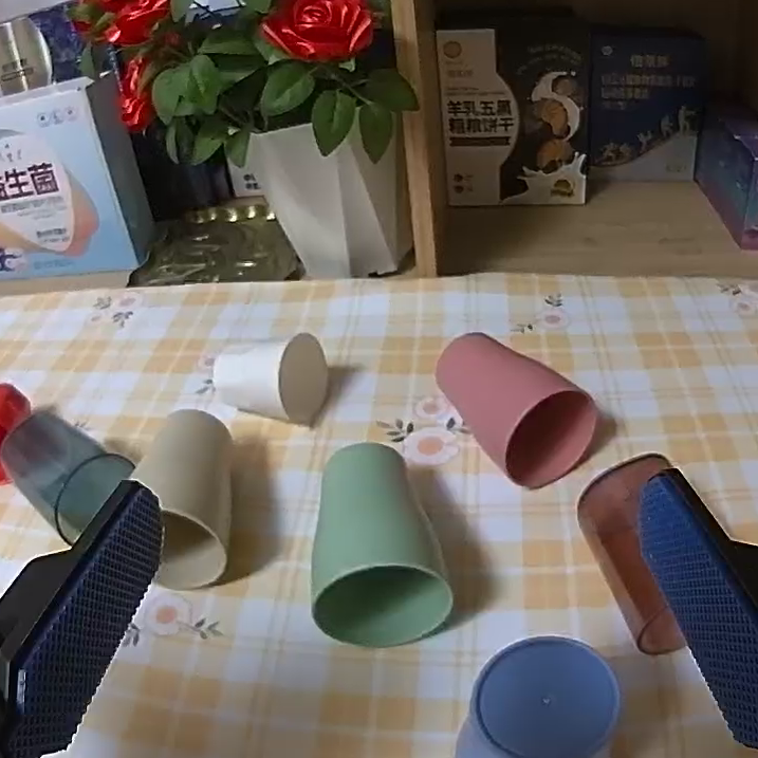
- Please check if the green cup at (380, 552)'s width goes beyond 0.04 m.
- Yep.
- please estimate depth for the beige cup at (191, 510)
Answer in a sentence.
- The distance between the lens and the beige cup at (191, 510) is 33.5 cm.
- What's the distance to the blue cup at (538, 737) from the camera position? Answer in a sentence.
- The range from the camera to the blue cup at (538, 737) is 18.6 cm.
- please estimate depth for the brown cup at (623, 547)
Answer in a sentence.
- Relative to the camera, the brown cup at (623, 547) sits at a depth of 30.5 cm.
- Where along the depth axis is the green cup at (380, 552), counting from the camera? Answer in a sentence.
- From the viewpoint of this photo, the green cup at (380, 552) is 29.7 cm away.
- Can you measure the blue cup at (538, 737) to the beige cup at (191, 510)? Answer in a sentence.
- The blue cup at (538, 737) and the beige cup at (191, 510) are 22.2 cm apart.
